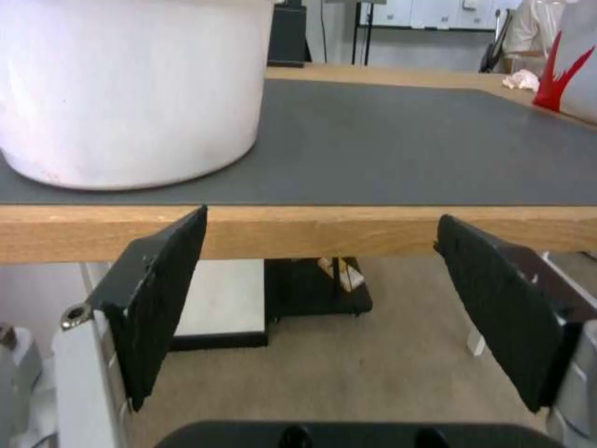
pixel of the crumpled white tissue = (522, 79)
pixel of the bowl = (124, 93)
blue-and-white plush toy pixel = no blue-and-white plush toy in this image
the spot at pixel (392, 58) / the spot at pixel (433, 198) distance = 121.4 inches
